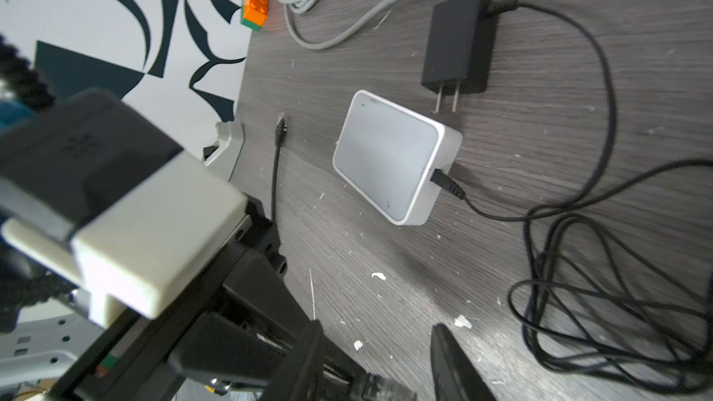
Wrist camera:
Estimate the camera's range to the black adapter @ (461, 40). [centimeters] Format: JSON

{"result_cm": 16.1}

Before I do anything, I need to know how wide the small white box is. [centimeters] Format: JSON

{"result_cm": 6.9}

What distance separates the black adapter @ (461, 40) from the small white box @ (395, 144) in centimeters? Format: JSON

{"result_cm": 7.3}

